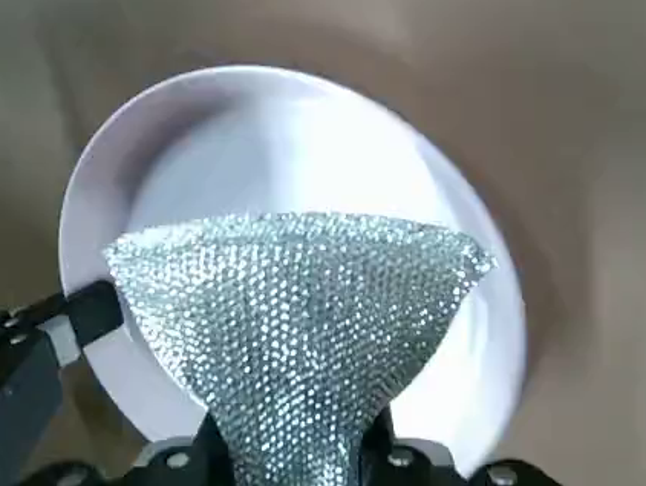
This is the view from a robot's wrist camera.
Is the camera closer to pixel <58, 121> than to the silver sponge at pixel <300, 334>? Write 1 for yes and 0 for no.
Answer:
0
how far between the silver sponge at pixel <300, 334> and pixel <63, 186>
Use mm. Leave out the unit.
Answer:
180
how far between pixel <525, 233> and pixel <77, 252>
Use mm. Leave out the unit.
Answer:
174
How far away from the viewer does pixel <265, 223> sit? Use mm. Leave out the unit.
Answer:
125
